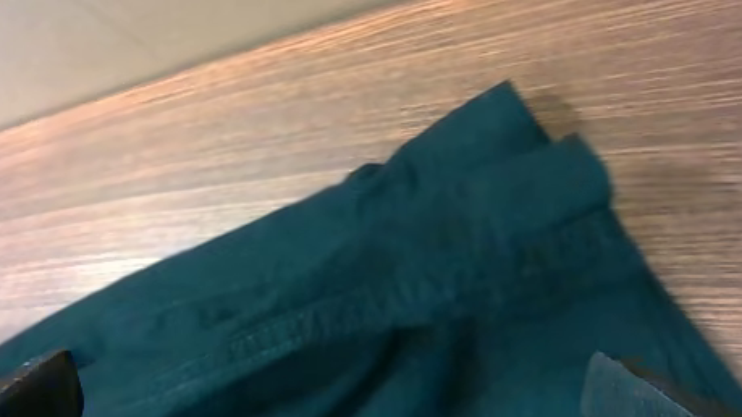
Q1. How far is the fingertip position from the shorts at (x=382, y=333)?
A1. approx 0.124 m

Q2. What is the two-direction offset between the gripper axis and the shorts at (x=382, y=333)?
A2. right: 0.015 m, down: 0.073 m

